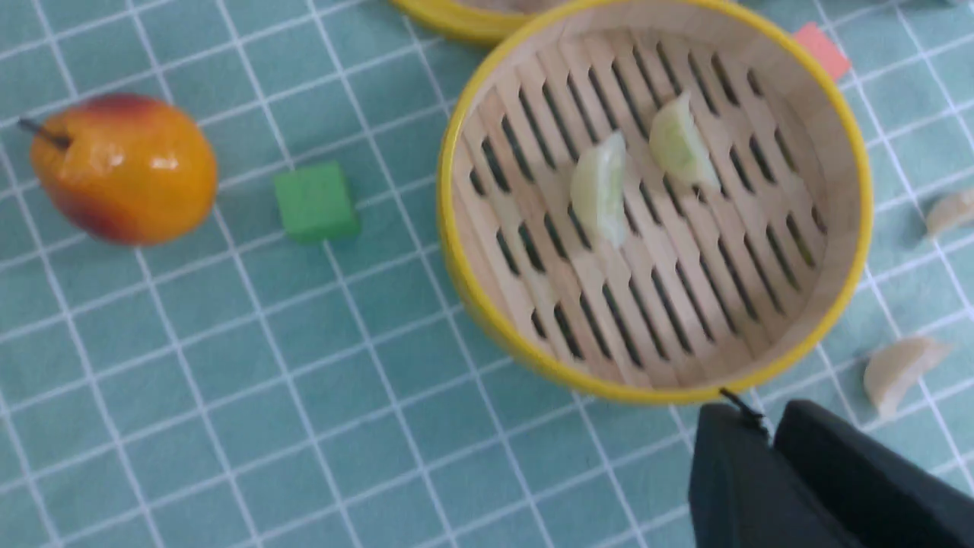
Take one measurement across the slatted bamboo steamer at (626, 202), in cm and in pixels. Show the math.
True span ≈ 21.4 cm
Endpoints: (437, 202), (873, 202)
Apparent span = 873 - 437 = 436 px
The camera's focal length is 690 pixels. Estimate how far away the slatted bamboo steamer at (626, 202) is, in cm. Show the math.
Depth = focal length * true span / apparent span = 690 * 21.4 / 436 = 33.9 cm
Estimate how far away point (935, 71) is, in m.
0.42
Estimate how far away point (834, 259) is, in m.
0.35
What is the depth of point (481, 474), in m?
0.37
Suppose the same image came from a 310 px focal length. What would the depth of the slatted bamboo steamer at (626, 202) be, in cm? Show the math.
Depth = focal length * true span / apparent span = 310 * 21.4 / 436 = 15.2 cm
